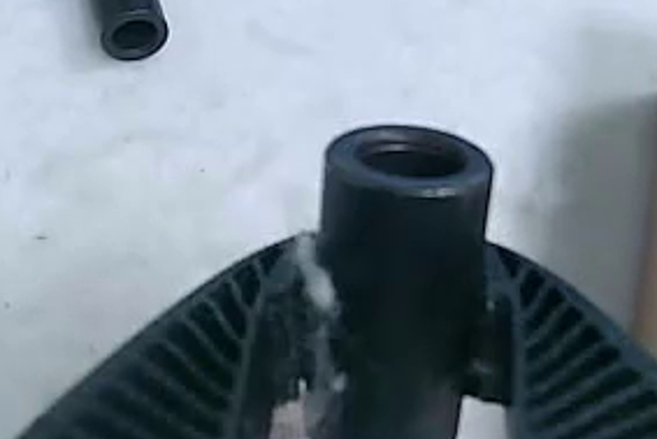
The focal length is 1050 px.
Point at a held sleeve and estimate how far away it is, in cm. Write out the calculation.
Pixel: (407, 200)
Endpoints: (306, 299), (488, 301)
Span in pixels = √((488 - 306)² + (301 - 299)²) = 182 px
Actual span ≈ 2.2 cm
Depth = focal length × actual span / span in pixels = 1050 × 2.2 / 182 = 12.7 cm
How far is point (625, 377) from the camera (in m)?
0.11
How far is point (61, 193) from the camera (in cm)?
25.1
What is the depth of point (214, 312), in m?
0.12
